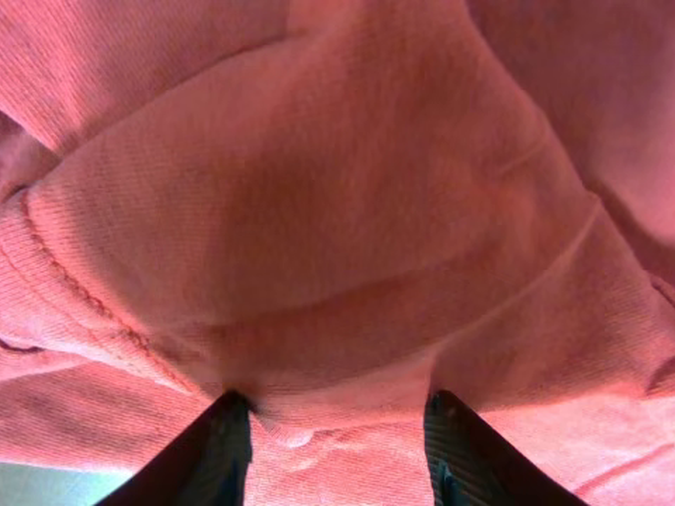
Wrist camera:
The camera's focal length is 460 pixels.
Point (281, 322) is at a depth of 9 centimeters.
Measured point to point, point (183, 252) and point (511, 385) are 8 centimeters apart.
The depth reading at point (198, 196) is 8 centimeters.
